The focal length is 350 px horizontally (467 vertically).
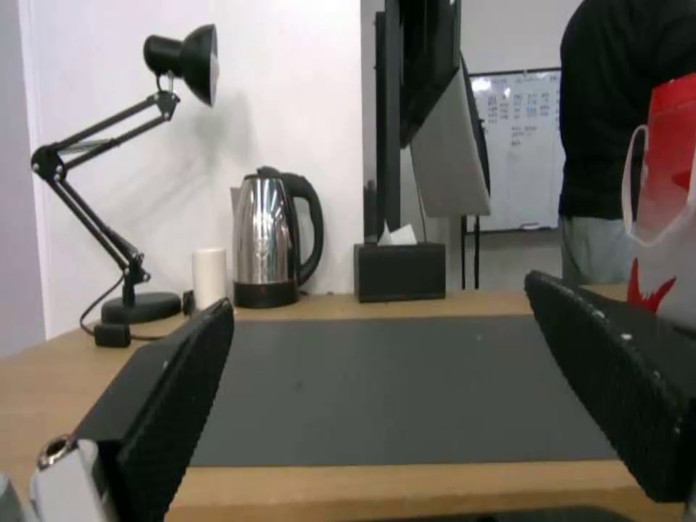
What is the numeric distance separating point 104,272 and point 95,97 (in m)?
0.327

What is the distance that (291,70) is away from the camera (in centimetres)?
84.8

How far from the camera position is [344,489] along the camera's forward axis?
0.222m

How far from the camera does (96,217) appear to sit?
2.212 feet

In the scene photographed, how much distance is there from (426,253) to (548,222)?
2.544 metres

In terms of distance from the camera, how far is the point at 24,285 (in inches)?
33.88

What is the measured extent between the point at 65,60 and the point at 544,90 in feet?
9.723

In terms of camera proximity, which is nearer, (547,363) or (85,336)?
(547,363)

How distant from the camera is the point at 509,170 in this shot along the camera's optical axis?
2.826 m

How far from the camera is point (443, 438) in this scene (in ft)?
0.919

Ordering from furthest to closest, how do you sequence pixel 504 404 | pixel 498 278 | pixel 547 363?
1. pixel 498 278
2. pixel 547 363
3. pixel 504 404

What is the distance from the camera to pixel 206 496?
0.217 metres

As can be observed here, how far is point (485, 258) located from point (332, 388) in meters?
3.057

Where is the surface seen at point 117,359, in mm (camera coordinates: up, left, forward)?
(-96, 314, 479)

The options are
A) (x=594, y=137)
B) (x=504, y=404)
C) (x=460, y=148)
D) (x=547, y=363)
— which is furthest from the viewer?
(x=460, y=148)

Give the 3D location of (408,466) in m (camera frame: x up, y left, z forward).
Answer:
(-0.105, -0.043, 0.245)

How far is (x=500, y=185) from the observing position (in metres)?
2.854

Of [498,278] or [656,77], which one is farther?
[498,278]

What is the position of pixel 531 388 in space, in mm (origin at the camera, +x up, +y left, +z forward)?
(-95, -192, 364)

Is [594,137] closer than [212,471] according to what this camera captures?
No

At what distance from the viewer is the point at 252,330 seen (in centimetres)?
58.3

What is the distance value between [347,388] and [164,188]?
72.6 cm

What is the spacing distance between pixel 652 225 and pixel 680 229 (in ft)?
0.278
